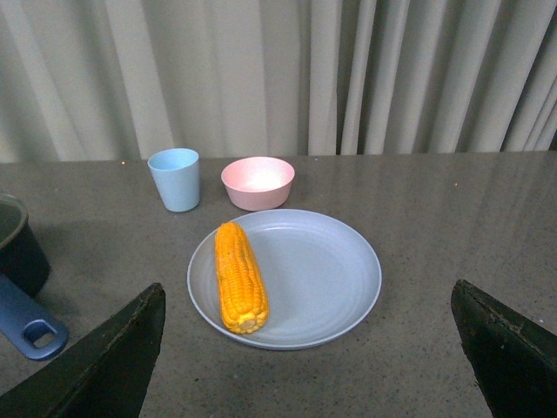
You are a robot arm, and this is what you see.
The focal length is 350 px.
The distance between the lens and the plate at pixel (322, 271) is 0.423 m.
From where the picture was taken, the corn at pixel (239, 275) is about 0.360 m away.
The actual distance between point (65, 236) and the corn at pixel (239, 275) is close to 0.299 m.
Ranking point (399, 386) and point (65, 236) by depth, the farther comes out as point (65, 236).
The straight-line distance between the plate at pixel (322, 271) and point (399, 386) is 0.153 m.
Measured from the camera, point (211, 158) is 0.703 m away.
